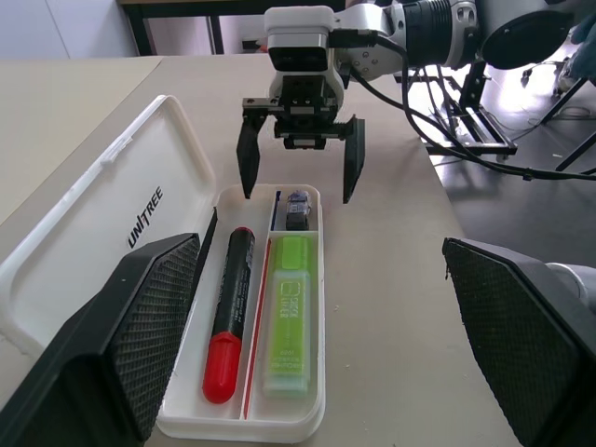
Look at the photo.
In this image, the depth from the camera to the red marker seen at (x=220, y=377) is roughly 19 centimetres.
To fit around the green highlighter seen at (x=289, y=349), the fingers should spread 2 centimetres.
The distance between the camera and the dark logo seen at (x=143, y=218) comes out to 21 centimetres.
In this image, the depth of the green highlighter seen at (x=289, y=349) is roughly 20 centimetres.
